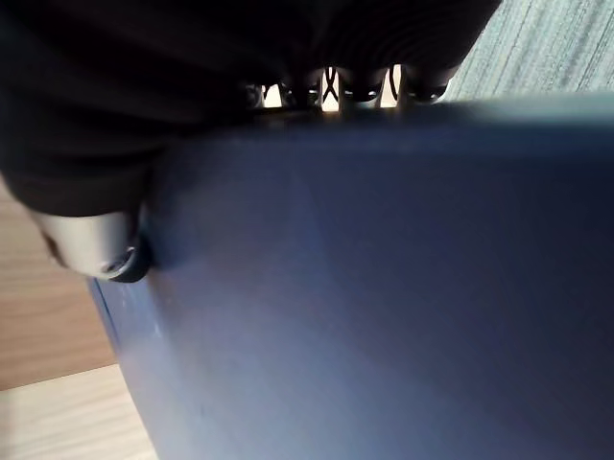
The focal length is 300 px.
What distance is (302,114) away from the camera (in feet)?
0.196

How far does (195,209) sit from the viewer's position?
74mm

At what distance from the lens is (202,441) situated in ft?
0.420

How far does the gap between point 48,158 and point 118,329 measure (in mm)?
130

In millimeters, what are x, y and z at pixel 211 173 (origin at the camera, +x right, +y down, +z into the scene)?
(-18, -15, 66)

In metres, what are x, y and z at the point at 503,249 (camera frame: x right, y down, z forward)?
(0.026, 0.001, 0.037)

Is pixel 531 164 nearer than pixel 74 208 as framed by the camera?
Yes

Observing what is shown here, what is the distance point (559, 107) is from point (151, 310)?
12.8 cm

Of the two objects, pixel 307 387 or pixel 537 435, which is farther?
pixel 307 387

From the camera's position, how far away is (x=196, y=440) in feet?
0.436

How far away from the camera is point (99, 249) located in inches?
3.18

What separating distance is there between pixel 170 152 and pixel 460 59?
6.8cm

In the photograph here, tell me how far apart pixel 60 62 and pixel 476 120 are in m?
0.058

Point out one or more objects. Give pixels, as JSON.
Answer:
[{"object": "blue folder", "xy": [384, 288]}]

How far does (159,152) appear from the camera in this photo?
7.2cm

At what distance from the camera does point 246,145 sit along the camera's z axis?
0.187 feet

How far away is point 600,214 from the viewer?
31 mm

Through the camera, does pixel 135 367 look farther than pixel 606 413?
Yes
